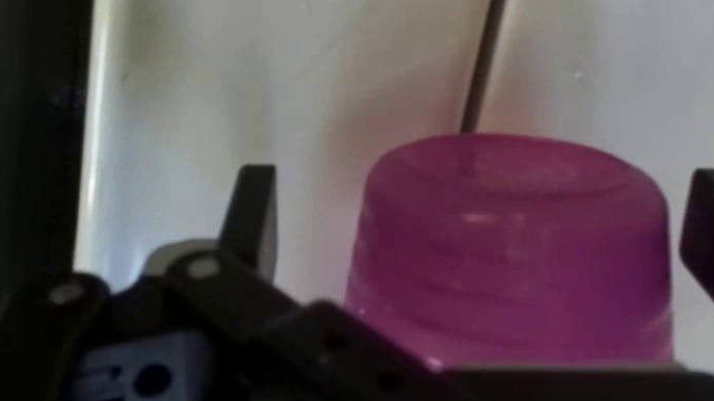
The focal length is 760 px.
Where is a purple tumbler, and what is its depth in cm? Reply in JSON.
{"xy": [510, 257], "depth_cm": 14.0}
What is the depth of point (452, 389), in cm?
8.2
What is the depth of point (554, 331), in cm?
14.0
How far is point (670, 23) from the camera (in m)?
0.183
